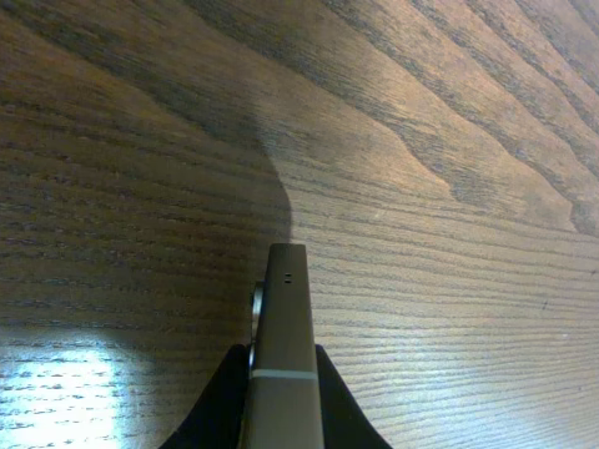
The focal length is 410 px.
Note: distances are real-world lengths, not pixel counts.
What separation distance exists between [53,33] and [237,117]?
0.037 metres

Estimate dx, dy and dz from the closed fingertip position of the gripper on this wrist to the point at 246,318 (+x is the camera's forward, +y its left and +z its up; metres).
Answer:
(0.011, 0.008, 0.009)

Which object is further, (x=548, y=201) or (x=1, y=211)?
(x=548, y=201)

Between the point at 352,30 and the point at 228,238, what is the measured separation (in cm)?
5.7

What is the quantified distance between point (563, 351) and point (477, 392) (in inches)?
2.80

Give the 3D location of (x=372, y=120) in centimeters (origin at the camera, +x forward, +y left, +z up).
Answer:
(10.7, -1.9, 2.7)

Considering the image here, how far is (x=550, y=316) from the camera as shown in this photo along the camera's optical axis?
0.656 ft

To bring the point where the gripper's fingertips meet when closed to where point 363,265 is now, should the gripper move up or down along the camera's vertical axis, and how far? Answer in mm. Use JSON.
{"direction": "up", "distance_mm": 22}

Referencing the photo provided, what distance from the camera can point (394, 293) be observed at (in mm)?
134

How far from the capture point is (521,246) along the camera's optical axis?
16.5cm

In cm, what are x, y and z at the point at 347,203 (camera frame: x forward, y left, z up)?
(11.1, -1.3, 0.6)

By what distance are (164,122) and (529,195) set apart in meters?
0.137

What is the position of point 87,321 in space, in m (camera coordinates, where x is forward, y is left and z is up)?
(0.084, 0.045, -0.021)

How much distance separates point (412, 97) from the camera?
0.365 feet

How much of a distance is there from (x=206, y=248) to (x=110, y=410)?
4.5 cm

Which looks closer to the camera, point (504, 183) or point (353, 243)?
point (353, 243)

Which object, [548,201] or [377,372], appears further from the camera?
[548,201]

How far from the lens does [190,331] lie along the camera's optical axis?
0.098 meters

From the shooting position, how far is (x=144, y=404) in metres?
0.098

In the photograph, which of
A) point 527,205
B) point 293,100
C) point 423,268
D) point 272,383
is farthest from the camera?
point 527,205

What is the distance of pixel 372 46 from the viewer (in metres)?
0.100

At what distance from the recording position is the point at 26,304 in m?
0.077

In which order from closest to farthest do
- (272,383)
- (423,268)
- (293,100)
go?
1. (272,383)
2. (293,100)
3. (423,268)

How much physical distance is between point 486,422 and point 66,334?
0.199m

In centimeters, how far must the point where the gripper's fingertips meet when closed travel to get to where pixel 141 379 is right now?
3.3

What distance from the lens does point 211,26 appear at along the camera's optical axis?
7.9 cm

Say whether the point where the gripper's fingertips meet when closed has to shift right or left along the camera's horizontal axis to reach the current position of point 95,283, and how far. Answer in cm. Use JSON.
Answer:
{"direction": "left", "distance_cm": 3.7}
